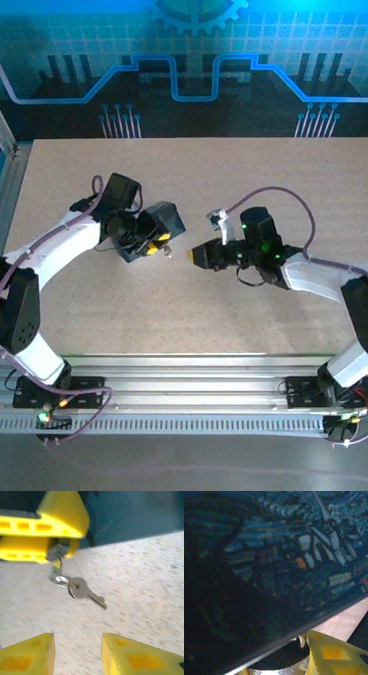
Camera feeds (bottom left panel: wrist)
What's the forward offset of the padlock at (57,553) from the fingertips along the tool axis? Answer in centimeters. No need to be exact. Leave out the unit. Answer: 7
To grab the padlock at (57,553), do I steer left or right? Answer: left
